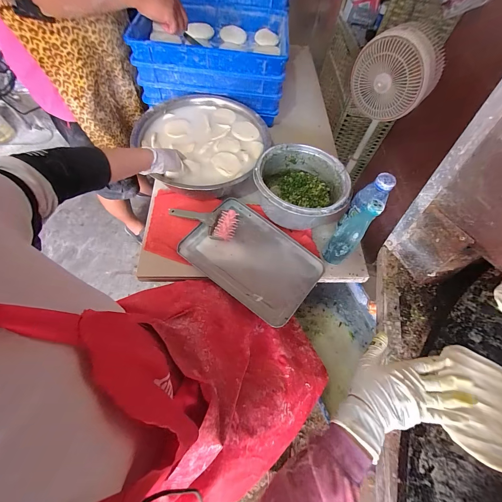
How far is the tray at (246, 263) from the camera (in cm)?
64.1
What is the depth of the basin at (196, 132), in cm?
74.5
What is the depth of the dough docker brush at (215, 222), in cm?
66.7
